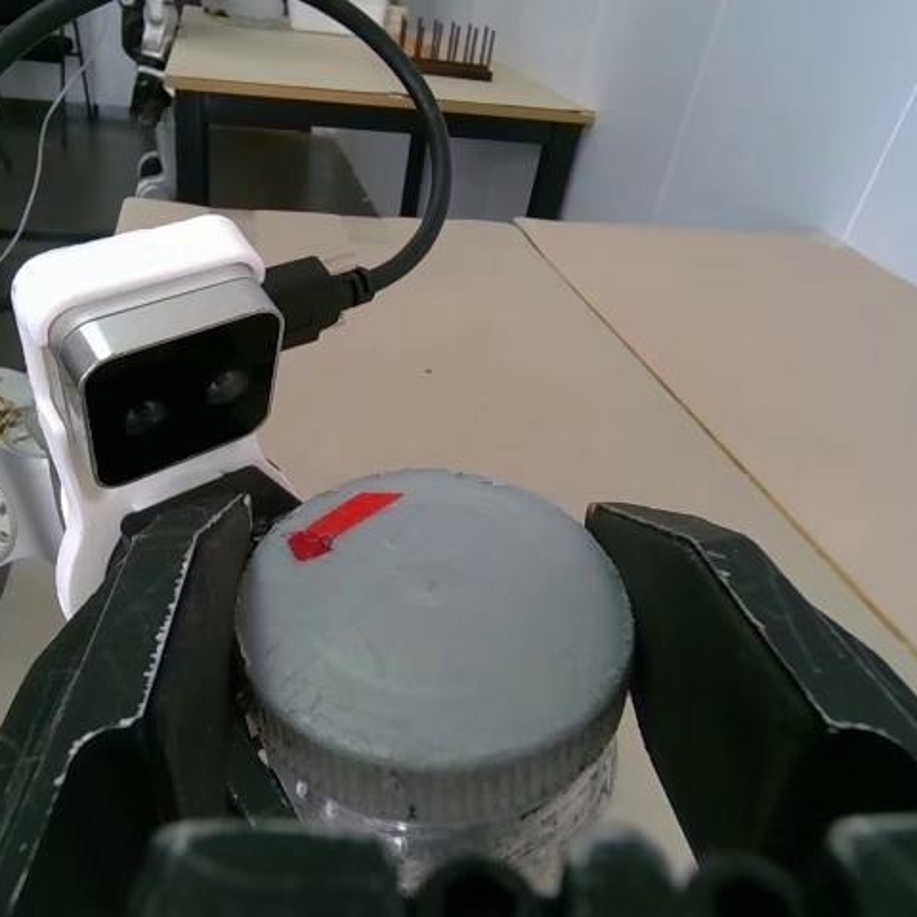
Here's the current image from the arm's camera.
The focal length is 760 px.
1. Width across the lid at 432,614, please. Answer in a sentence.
The breadth of the lid at 432,614 is about 4.3 centimetres.
